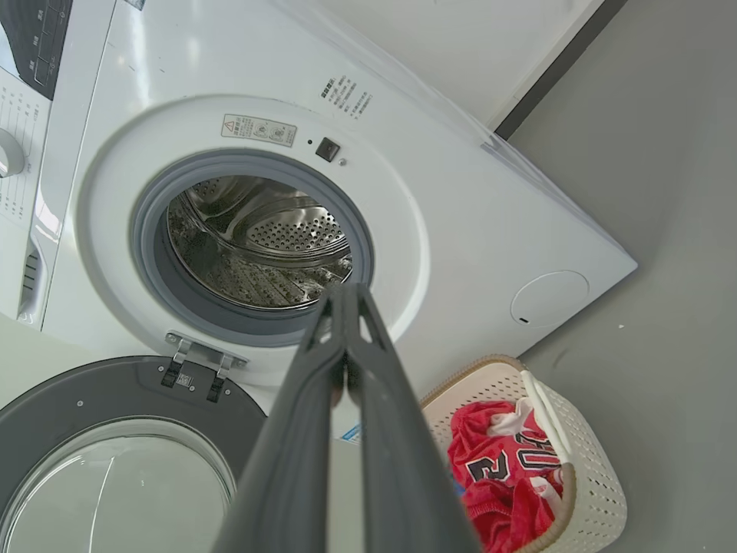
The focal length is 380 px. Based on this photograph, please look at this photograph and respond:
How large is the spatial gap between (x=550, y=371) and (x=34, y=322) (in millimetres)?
822

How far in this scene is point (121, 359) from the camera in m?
0.553

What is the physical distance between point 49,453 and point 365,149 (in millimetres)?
565

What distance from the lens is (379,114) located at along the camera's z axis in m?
0.396

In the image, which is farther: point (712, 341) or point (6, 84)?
point (712, 341)

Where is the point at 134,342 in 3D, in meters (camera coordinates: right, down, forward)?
(-0.383, 0.109, 0.588)

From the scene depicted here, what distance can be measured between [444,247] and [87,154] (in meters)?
0.443

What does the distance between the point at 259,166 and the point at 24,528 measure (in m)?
0.529

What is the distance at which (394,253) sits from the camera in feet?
1.741

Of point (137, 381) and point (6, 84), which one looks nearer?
point (6, 84)

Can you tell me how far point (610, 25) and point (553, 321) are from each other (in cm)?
73.2

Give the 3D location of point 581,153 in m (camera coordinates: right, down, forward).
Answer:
(0.427, -0.249, 0.787)

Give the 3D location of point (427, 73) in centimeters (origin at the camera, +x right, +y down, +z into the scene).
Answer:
(13.9, -49.0, 91.6)

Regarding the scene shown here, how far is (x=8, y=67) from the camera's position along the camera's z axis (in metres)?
0.355

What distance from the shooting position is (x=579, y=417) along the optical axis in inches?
20.34

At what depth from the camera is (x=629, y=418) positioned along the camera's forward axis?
1.678ft

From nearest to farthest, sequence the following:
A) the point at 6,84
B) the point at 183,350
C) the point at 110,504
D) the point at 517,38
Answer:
1. the point at 6,84
2. the point at 110,504
3. the point at 183,350
4. the point at 517,38

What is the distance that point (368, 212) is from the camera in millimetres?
489

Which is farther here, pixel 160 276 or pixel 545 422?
pixel 160 276

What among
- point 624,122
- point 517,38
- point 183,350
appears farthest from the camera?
point 517,38

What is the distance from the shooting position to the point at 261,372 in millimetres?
674

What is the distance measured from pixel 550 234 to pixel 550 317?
159 millimetres

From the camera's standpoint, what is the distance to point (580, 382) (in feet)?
1.929
